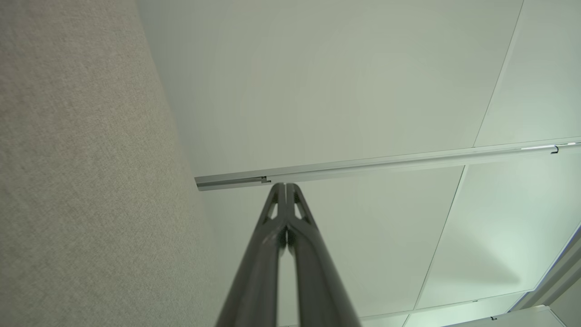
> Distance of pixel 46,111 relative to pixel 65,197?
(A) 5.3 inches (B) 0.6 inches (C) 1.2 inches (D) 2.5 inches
(D)
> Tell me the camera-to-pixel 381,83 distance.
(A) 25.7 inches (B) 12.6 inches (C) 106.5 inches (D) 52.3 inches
(A)
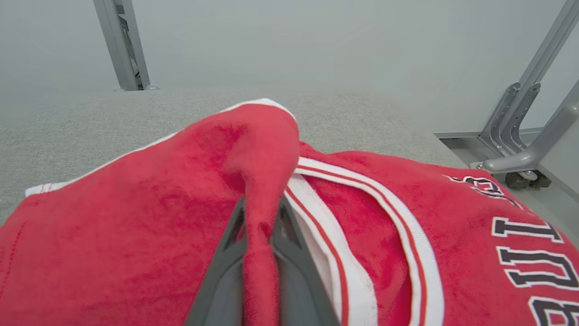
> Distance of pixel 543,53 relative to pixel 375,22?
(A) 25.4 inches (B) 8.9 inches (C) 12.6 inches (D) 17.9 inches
(D)
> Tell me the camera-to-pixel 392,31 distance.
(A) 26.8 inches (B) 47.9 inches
(A)
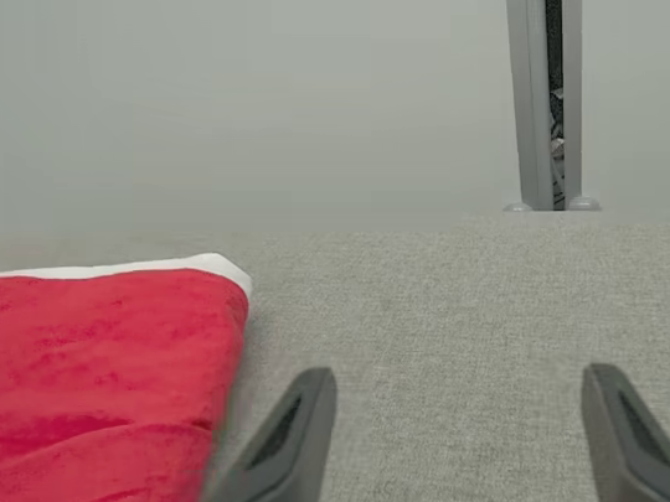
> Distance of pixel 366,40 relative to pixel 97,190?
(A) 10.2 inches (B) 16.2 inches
(B)
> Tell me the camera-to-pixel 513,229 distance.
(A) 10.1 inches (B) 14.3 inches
(B)
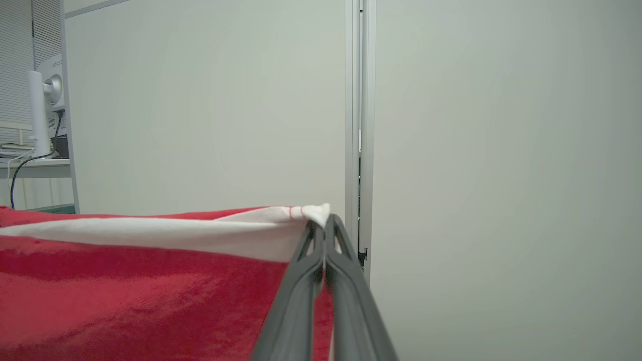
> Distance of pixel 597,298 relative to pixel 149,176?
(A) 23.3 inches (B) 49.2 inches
(B)
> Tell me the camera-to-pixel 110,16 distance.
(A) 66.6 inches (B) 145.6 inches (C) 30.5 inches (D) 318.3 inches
(C)
